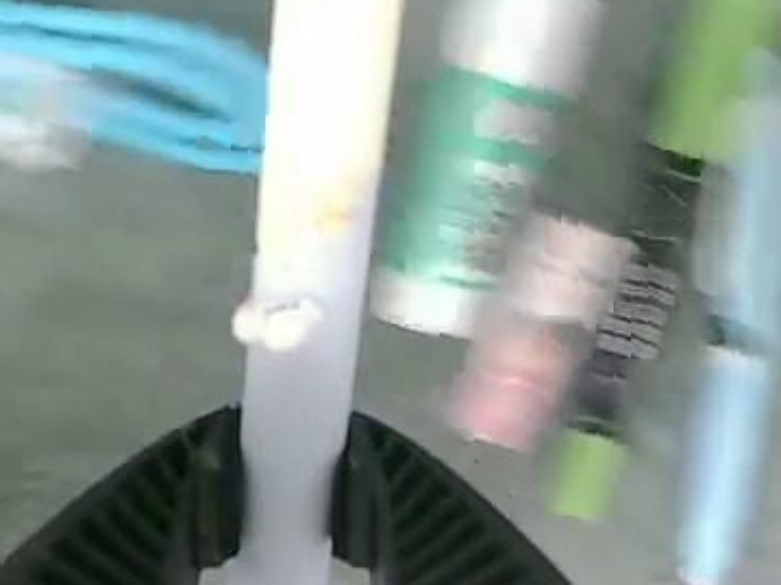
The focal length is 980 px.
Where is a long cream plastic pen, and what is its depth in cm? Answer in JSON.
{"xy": [329, 92], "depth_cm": 10.4}
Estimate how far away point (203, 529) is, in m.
0.12
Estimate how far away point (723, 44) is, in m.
0.23
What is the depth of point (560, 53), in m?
0.23
